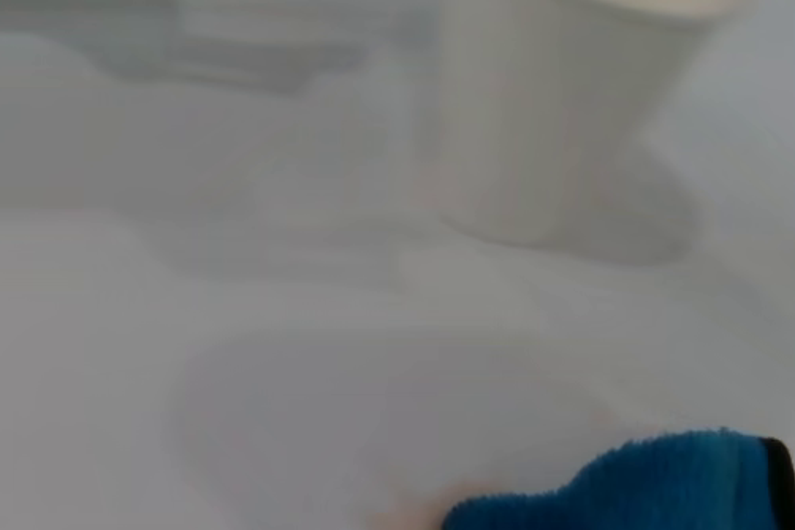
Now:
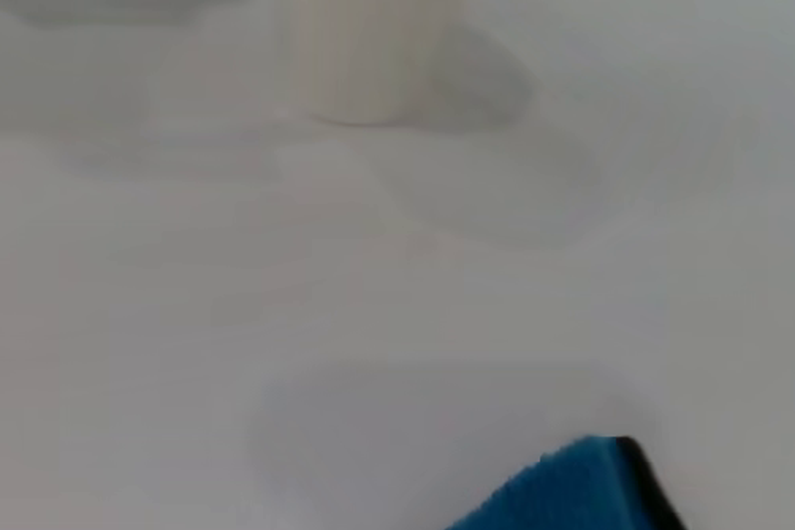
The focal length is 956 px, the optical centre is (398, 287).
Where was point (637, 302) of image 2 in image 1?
out of view
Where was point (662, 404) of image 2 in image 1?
out of view
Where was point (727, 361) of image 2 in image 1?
out of view
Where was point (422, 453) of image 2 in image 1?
out of view
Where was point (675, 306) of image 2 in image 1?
out of view
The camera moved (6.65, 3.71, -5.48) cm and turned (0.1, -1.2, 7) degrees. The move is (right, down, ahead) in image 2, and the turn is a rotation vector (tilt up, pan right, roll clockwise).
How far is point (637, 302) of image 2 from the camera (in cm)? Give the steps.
Match in image 1: out of view, so can't triangulate
Estimated depth ~ 29.0 cm
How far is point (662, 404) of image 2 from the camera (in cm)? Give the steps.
Match in image 1: out of view, so can't triangulate
Estimated depth ~ 26.5 cm
